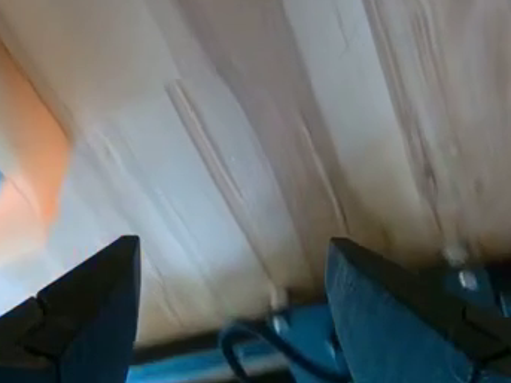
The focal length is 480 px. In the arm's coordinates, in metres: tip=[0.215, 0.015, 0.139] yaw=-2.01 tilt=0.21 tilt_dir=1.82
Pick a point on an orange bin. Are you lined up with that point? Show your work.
Orange bin: pixel (14, 166)
Going straight down, the gripper lands at: (265, 86)
Error right in the picture ≈ -0.104 m
Error up in the picture ≈ -0.020 m
Picture right, in the arm's axes = (cos(yaw), sin(yaw)) = (cos(-2.01), sin(-2.01)) = (-0.425, -0.905)
Picture up, in the arm's axes = (-sin(yaw), cos(yaw)) = (0.905, -0.425)
Move = error right × picture right + error up × picture up = -0.104 × (-0.425, -0.905) + (-0.020) × (0.905, -0.425) = (0.026, 0.103) m
New position = tip + move = (0.215, 0.015) + (0.026, 0.103) = (0.241, 0.118) m
Distance to move = √(0.026² + 0.103²) = 0.106 m
Lined up (within 0.02 m)? 0.106 ≥ 0.02, so no
